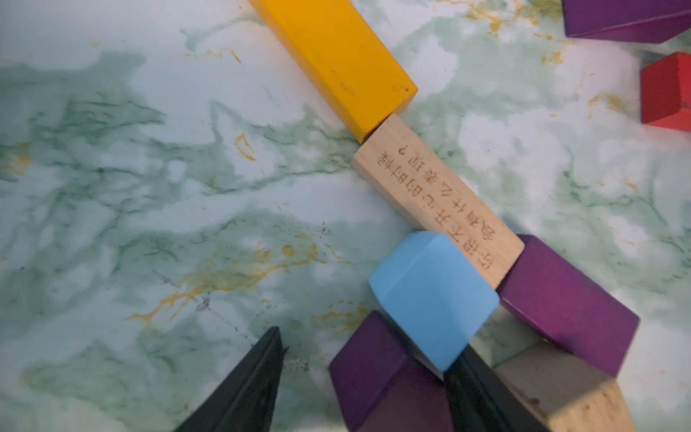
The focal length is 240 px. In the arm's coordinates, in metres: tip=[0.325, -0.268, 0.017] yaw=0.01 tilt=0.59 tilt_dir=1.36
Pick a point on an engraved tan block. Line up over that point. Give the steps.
Engraved tan block: at (438, 202)
Going straight down, the gripper lands at: (357, 339)
Offset right in the image ~ 0.032 m
Offset up in the image ~ 0.051 m
Image right, in the arm's axes = (cos(yaw), sin(yaw)) = (cos(0.01), sin(0.01)) = (1.000, 0.010)
Image up, in the arm's axes = (-sin(yaw), cos(yaw)) = (-0.010, 1.000)
Move = offset right * image right + offset up * image up = 0.032 * (1.000, 0.010) + 0.051 * (-0.010, 1.000) = (0.031, 0.051) m
Target = tip + move = (0.325, -0.268) + (0.031, 0.051) = (0.356, -0.217) m
Distance to move = sqrt(0.031**2 + 0.051**2) = 0.060 m
Lined up before the move (within 0.02 m)? 0.060 >= 0.02, so no
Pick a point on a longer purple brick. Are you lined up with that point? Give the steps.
Longer purple brick: at (567, 303)
Going straight down, the gripper lands at: (357, 339)
Offset right in the image ~ 0.087 m
Offset up in the image ~ 0.011 m
Image right, in the arm's axes = (cos(yaw), sin(yaw)) = (cos(0.01), sin(0.01)) = (1.000, 0.010)
Image up, in the arm's axes = (-sin(yaw), cos(yaw)) = (-0.010, 1.000)
Move = offset right * image right + offset up * image up = 0.087 * (1.000, 0.010) + 0.011 * (-0.010, 1.000) = (0.087, 0.012) m
Target = tip + move = (0.325, -0.268) + (0.087, 0.012) = (0.412, -0.256) m
Distance to move = sqrt(0.087**2 + 0.012**2) = 0.088 m
Lined up (within 0.02 m)? 0.088 >= 0.02, so no
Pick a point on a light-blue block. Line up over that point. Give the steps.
Light-blue block: at (430, 296)
Going straight down, the gripper lands at: (357, 339)
Offset right in the image ~ 0.022 m
Offset up in the image ~ 0.019 m
Image right, in the arm's axes = (cos(yaw), sin(yaw)) = (cos(0.01), sin(0.01)) = (1.000, 0.010)
Image up, in the arm's axes = (-sin(yaw), cos(yaw)) = (-0.010, 1.000)
Move = offset right * image right + offset up * image up = 0.022 * (1.000, 0.010) + 0.019 * (-0.010, 1.000) = (0.022, 0.019) m
Target = tip + move = (0.325, -0.268) + (0.022, 0.019) = (0.347, -0.249) m
Distance to move = sqrt(0.022**2 + 0.019**2) = 0.029 m
Lined up before the move (within 0.02 m)? 0.029 >= 0.02, so no
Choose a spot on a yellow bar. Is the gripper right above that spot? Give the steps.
Yellow bar: at (337, 56)
Going straight down, the gripper lands at: (357, 339)
Offset right in the image ~ -0.010 m
Offset up in the image ~ 0.104 m
Image right, in the arm's axes = (cos(yaw), sin(yaw)) = (cos(0.01), sin(0.01)) = (1.000, 0.010)
Image up, in the arm's axes = (-sin(yaw), cos(yaw)) = (-0.010, 1.000)
Move = offset right * image right + offset up * image up = -0.010 * (1.000, 0.010) + 0.104 * (-0.010, 1.000) = (-0.011, 0.104) m
Target = tip + move = (0.325, -0.268) + (-0.011, 0.104) = (0.314, -0.164) m
Distance to move = sqrt((-0.011)**2 + 0.104**2) = 0.105 m
Lined up (within 0.02 m)? 0.105 >= 0.02, so no
